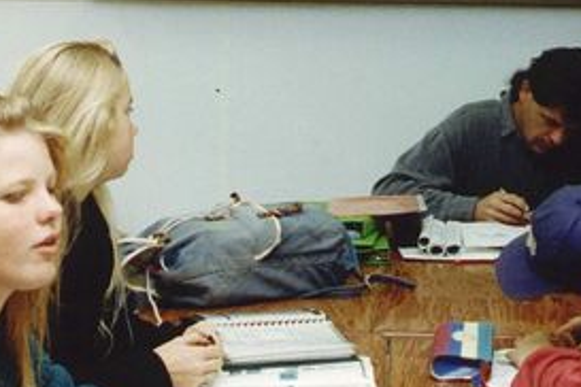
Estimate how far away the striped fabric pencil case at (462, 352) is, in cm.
236.7
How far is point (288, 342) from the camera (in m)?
2.50
